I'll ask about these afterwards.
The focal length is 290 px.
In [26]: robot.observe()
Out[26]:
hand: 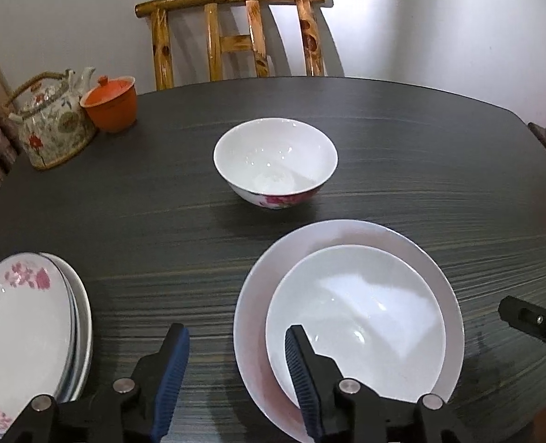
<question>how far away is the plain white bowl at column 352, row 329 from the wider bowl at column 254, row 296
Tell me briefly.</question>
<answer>Around 6.6 cm.</answer>
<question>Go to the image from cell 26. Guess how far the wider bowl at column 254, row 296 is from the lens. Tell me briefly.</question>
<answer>16.2 cm or so.</answer>
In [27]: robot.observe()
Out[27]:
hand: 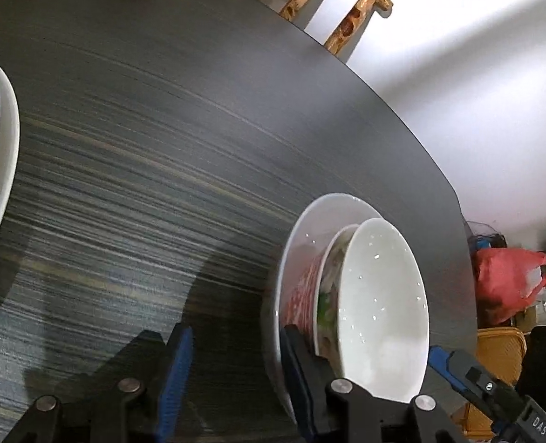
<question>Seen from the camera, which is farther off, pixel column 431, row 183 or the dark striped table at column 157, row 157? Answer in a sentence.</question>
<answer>Pixel column 431, row 183 is the farther one.</answer>
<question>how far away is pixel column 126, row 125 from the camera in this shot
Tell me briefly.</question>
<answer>About 15.0 cm from the camera.</answer>
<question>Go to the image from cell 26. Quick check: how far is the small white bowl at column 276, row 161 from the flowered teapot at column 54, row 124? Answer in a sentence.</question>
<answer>That's roughly 31.6 cm.</answer>
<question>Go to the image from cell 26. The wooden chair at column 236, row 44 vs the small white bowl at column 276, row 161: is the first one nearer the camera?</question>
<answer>no</answer>
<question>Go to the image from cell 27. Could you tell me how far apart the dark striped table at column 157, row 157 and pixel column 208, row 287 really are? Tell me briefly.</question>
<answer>Somewhere around 8.3 cm.</answer>
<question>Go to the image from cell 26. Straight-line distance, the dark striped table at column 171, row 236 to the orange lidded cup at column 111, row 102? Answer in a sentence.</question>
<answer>It comes to 22.6 cm.</answer>
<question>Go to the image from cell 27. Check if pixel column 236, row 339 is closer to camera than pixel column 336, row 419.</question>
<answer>no</answer>
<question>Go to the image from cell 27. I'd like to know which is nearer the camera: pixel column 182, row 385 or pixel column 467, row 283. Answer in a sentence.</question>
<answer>Pixel column 182, row 385 is in front.</answer>
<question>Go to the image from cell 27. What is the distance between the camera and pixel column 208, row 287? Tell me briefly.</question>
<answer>Roughly 15.0 cm.</answer>
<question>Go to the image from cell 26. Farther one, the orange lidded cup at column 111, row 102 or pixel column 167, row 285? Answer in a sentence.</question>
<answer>That would be the orange lidded cup at column 111, row 102.</answer>
